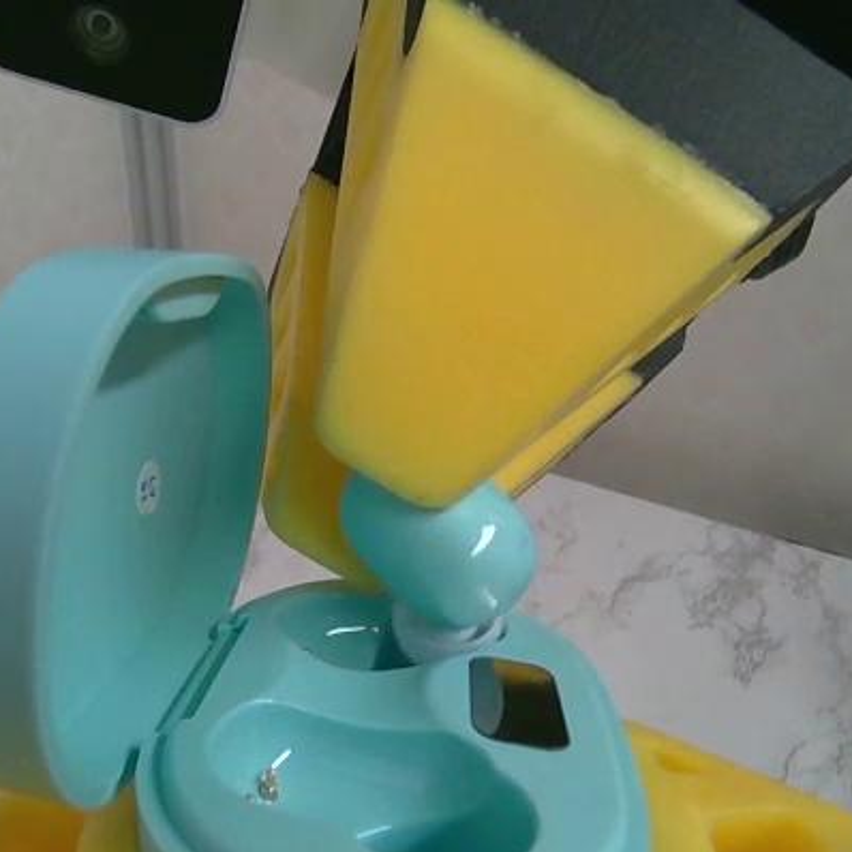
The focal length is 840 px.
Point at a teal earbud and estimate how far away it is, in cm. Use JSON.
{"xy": [446, 553], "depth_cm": 7.5}
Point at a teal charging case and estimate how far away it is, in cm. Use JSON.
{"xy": [414, 846], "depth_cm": 6.4}
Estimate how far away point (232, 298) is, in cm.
8.1
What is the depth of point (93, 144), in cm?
74.4
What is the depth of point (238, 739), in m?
0.066
